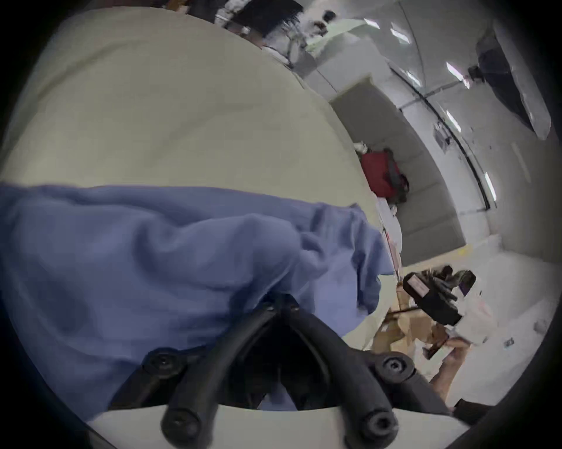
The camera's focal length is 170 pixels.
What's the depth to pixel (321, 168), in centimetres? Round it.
approx. 29 cm
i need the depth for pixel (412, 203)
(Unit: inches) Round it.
approx. 24 in
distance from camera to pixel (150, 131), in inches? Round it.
approx. 3 in
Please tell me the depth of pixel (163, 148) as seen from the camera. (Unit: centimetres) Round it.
approx. 9 cm
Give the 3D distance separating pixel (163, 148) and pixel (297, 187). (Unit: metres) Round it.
approx. 0.16 m
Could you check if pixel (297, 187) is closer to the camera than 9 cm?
nope
